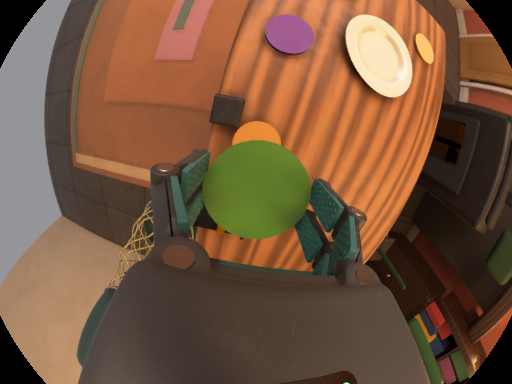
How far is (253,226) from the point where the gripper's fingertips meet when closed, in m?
0.029

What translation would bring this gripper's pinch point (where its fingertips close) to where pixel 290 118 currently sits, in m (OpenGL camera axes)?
(0.064, 0.143, -0.167)

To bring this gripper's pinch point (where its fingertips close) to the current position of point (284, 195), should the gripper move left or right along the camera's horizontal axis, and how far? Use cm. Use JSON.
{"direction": "right", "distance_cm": 2.1}

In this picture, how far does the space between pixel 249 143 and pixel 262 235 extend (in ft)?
0.266

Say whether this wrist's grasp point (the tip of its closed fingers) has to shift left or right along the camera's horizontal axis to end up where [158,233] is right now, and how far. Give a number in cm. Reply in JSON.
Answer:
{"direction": "left", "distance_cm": 3.2}

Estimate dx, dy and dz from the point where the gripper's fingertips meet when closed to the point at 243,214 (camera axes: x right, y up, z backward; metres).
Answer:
(-0.011, -0.013, -0.010)

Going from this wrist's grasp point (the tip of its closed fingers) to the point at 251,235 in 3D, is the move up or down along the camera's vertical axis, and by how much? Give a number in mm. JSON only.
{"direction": "down", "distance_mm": 33}

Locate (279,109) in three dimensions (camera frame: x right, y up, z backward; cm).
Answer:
(4.3, 15.2, -28.9)

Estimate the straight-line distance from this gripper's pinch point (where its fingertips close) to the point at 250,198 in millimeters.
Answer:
6

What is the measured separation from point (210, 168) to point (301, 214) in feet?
0.270

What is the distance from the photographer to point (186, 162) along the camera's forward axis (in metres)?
0.090

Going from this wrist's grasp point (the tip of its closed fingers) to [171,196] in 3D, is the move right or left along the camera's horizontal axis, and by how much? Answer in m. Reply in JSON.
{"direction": "left", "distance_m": 0.033}

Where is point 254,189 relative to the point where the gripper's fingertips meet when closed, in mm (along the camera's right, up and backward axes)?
(-2, 7, 0)

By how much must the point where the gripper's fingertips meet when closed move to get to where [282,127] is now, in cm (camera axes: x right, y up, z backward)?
(4.9, 12.7, -17.5)

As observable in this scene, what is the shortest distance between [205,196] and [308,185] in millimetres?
81

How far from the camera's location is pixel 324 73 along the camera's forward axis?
0.831 ft

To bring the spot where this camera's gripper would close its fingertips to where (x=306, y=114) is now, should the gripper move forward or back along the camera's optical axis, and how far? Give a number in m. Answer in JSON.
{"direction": "forward", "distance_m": 0.163}

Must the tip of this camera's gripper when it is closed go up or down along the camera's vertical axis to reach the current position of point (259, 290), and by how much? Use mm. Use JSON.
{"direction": "down", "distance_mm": 16}

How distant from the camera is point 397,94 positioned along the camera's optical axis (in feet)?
0.795

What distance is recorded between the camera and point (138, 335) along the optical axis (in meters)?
0.016
